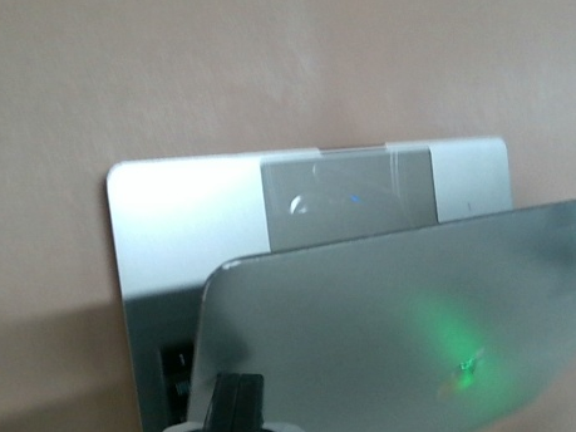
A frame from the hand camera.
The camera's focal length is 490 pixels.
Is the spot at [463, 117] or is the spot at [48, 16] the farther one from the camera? the spot at [463, 117]
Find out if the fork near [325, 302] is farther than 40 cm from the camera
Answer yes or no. I don't see the fork anywhere in the frame.
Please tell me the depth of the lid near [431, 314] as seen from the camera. 21.3 cm
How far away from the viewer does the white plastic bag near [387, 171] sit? I can't find the white plastic bag in this picture.
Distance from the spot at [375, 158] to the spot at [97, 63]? 17.3 cm
